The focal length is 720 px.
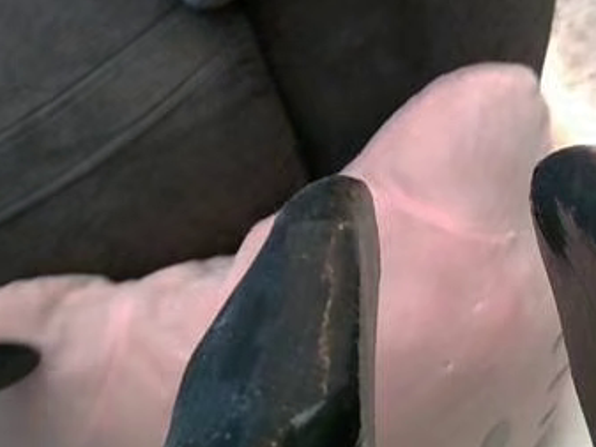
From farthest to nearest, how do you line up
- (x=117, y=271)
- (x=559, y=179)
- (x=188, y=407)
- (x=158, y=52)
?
1. (x=117, y=271)
2. (x=158, y=52)
3. (x=559, y=179)
4. (x=188, y=407)

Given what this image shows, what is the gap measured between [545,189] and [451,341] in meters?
0.357

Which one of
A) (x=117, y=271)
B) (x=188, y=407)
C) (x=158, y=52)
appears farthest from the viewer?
(x=117, y=271)

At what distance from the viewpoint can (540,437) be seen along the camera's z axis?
0.557 metres

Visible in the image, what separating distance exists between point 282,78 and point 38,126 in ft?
0.467

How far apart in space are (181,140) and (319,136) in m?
0.100

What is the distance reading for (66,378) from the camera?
409 mm

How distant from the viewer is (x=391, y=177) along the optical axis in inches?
17.10

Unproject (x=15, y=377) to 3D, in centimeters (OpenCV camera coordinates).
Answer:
(-14.4, 7.8, 38.6)

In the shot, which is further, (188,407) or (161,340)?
(161,340)

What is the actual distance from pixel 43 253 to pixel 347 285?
409 millimetres

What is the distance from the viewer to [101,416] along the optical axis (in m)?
0.408

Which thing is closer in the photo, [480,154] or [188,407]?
[188,407]

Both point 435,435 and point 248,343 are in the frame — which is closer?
point 248,343

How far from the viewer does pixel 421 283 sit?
0.423 meters

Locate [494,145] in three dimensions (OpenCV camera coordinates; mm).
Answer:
(121, -49, 429)

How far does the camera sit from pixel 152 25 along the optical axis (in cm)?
40.8

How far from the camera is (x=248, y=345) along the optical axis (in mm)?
64

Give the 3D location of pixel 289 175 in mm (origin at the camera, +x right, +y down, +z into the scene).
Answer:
(-5, -32, 472)

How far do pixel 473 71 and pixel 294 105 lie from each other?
0.379 ft

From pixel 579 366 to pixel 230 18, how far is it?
359 millimetres

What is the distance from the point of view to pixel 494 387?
0.461 meters

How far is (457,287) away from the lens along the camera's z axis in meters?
0.428
